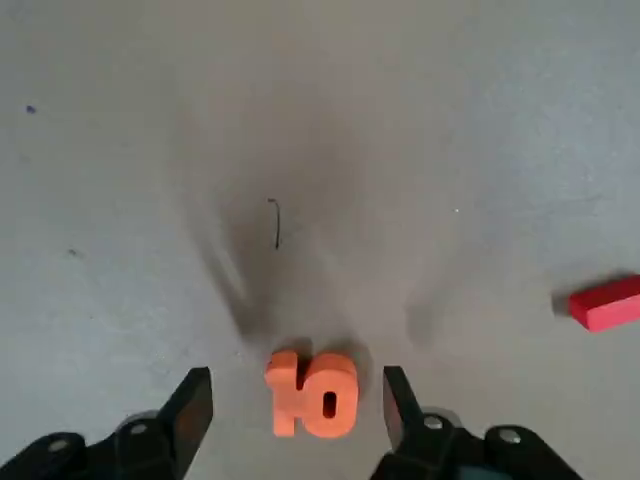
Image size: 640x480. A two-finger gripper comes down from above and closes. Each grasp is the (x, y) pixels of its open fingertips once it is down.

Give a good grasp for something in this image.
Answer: [[248, 389], [380, 388]]

